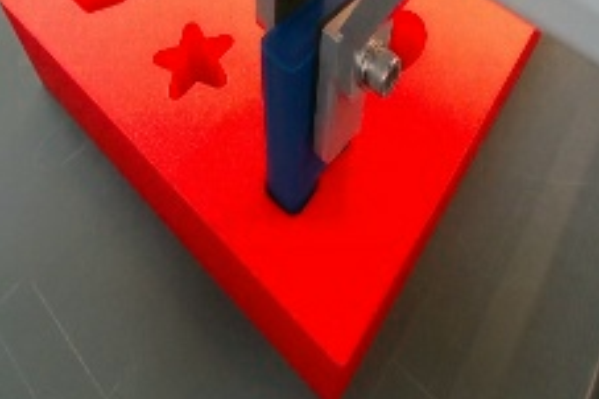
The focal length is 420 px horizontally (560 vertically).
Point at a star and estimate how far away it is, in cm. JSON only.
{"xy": [199, 56], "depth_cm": 20.8}
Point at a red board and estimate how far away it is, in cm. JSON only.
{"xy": [320, 284], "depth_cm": 14.5}
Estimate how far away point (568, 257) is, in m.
0.202
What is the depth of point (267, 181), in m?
0.158
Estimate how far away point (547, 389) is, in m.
0.176
